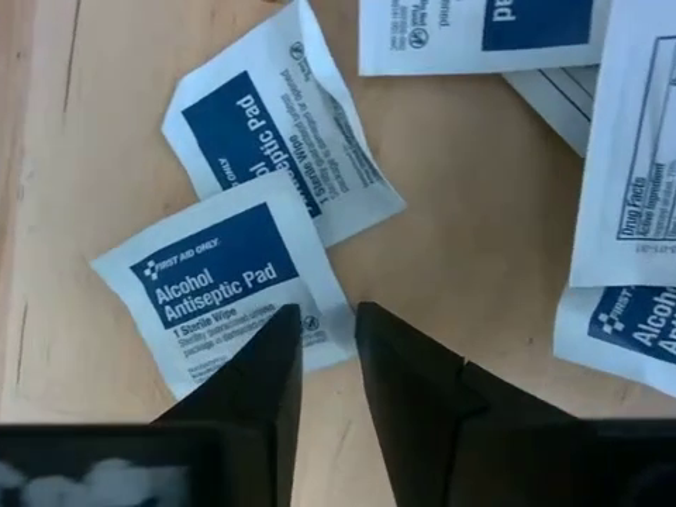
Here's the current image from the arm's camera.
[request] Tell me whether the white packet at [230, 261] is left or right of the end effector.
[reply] left
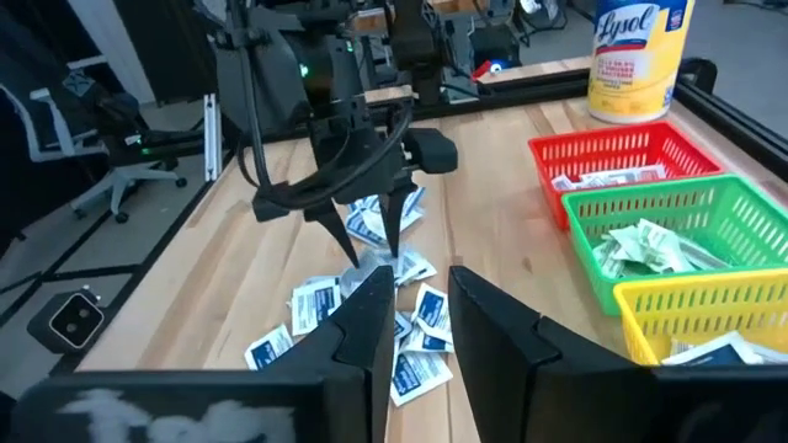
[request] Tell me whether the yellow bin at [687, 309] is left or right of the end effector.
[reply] right
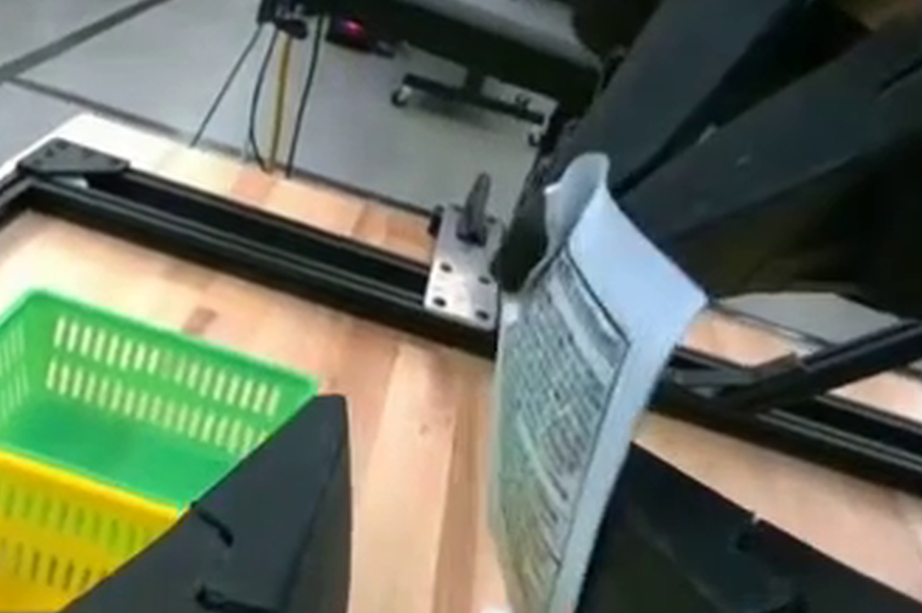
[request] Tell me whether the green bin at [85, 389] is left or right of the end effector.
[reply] left
